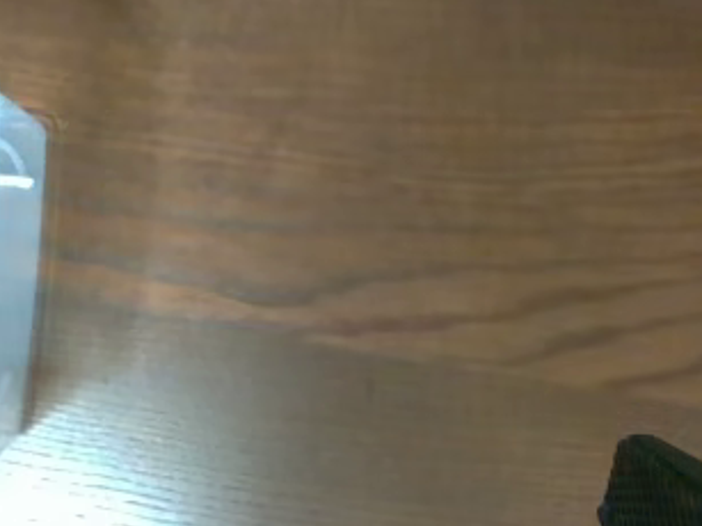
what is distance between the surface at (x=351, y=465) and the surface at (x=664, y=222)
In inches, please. It comes to 7.4 inches.
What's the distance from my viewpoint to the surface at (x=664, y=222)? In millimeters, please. Roughly 375 millimeters.
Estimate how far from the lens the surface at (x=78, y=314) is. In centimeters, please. Depth: 35.4 centimeters.
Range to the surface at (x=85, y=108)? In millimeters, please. 352 millimeters or so.
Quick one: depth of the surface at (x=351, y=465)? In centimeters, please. Approximately 36.5 centimeters.
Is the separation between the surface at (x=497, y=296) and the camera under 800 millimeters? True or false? true
